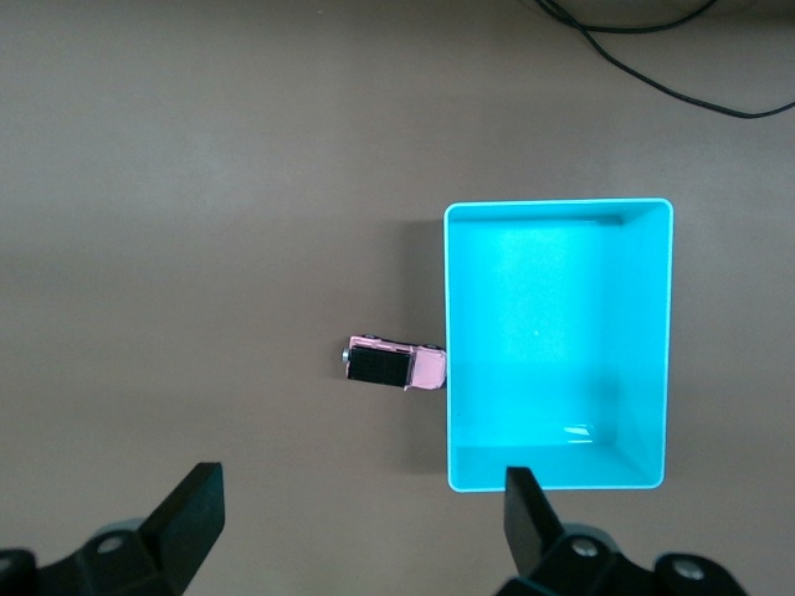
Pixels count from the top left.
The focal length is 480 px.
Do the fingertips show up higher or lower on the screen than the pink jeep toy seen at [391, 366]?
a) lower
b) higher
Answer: a)
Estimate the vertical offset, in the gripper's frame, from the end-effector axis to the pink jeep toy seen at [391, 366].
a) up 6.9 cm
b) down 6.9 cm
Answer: b)
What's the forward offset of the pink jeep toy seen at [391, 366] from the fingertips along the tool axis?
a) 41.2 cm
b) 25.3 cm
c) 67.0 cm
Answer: a)
